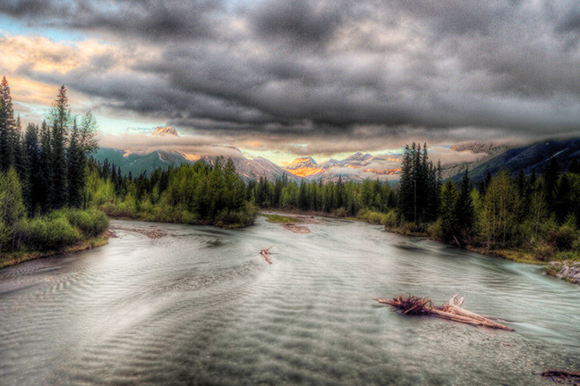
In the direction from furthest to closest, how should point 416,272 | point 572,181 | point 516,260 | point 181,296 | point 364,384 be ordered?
point 572,181, point 516,260, point 416,272, point 181,296, point 364,384

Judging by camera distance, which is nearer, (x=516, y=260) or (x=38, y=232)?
(x=38, y=232)

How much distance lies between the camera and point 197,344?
483 inches

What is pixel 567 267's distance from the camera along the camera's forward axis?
106 ft

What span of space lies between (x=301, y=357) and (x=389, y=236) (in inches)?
2469

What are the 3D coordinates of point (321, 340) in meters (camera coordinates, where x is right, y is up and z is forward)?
(1.33, -6.28, 12.94)

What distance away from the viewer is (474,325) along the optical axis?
15284 millimetres

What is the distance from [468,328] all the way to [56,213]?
150 feet

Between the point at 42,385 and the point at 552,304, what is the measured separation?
90.5 ft

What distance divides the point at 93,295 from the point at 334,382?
55.0 feet

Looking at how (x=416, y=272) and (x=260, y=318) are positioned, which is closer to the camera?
(x=260, y=318)

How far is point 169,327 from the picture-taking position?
14.1m

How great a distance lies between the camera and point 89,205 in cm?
5421

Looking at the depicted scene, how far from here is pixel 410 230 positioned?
3010 inches

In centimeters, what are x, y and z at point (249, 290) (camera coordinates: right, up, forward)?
(-287, -686, 2115)

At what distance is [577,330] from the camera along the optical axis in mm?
15564

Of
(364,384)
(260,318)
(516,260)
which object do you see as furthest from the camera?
(516,260)

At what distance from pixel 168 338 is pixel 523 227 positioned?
186ft

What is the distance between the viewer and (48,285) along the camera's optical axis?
20.6m

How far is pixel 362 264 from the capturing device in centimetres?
3295

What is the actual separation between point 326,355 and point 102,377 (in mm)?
7578

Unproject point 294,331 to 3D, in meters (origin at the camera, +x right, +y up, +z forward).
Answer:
(0.17, -6.36, 13.89)

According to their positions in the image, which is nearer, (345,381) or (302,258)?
(345,381)
